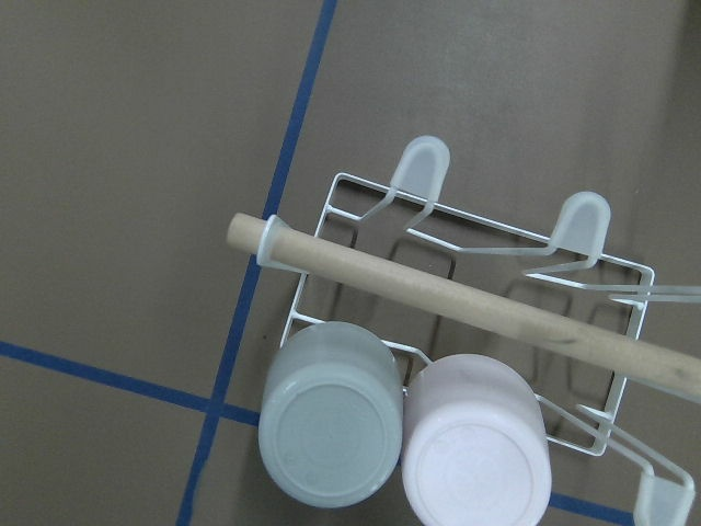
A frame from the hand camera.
Please verify whether the lens is less than 20 cm from the surface at column 14, row 63. Nope.
Give the depth of the surface at column 451, row 253 relative to the camera. I need it in centimetres. Number only. 35.9
quick q: the surface at column 388, row 372 farther from cam than the surface at column 219, row 145? Nope.
Distance of the surface at column 70, row 369 from the lens, in centimetres? Number only. 36.1
What's the depth to the surface at column 429, row 36, in centimetres? Number only. 37.0
